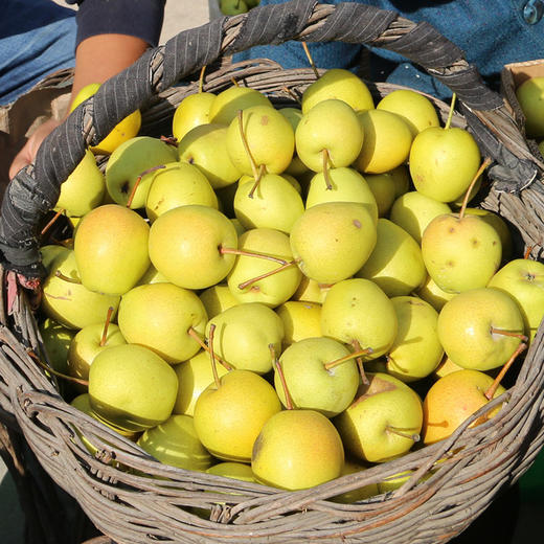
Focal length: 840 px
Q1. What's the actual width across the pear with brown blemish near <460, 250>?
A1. 5.7 cm

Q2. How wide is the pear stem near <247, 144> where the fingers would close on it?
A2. 0.3 cm

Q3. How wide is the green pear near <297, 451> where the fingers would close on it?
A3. 5.5 cm

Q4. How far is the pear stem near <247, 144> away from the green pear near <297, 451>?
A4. 23.6 cm

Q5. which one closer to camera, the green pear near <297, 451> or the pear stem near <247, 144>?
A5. The green pear

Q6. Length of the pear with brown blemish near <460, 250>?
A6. 9.6 cm

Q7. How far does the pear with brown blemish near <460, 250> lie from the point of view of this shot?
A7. 60.0 cm

